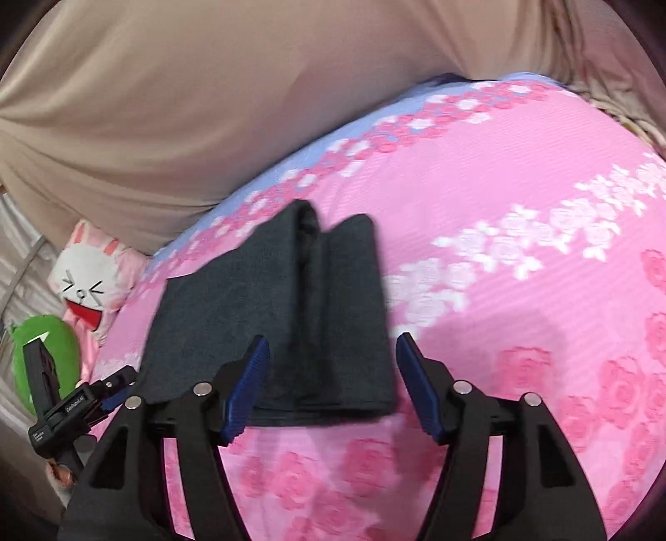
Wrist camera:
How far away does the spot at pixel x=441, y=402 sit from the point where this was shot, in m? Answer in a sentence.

The camera is separated from the spot at pixel x=441, y=402 by 0.069 m.

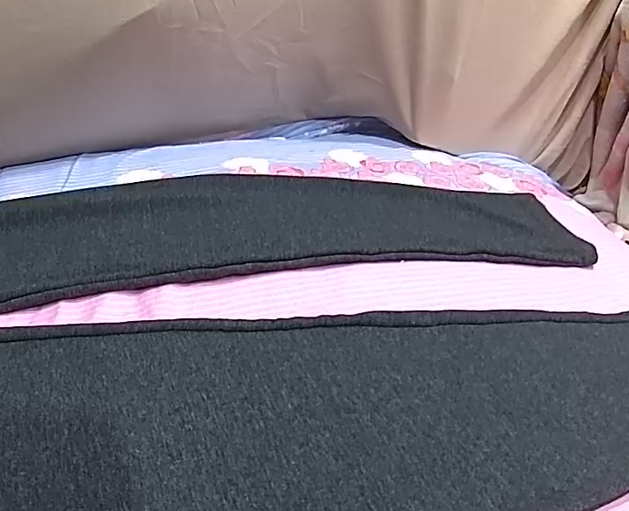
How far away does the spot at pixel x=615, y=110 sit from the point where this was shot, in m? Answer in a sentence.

The camera is separated from the spot at pixel x=615, y=110 by 0.538 m.

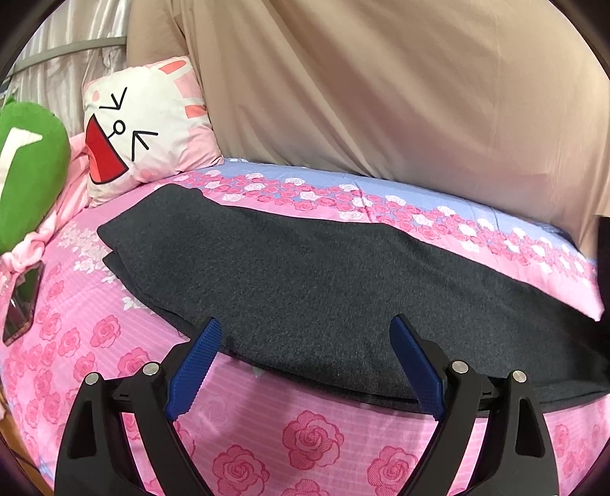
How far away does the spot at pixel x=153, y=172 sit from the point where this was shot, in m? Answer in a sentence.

The camera is separated from the spot at pixel x=153, y=172 by 0.425 m.

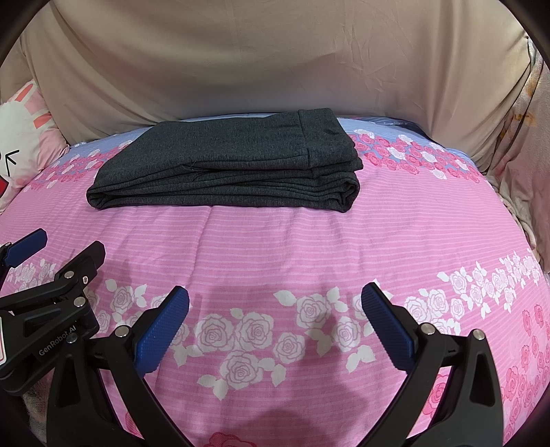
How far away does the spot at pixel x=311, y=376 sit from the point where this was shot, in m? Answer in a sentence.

The camera is separated from the spot at pixel x=311, y=376 by 0.099 m.

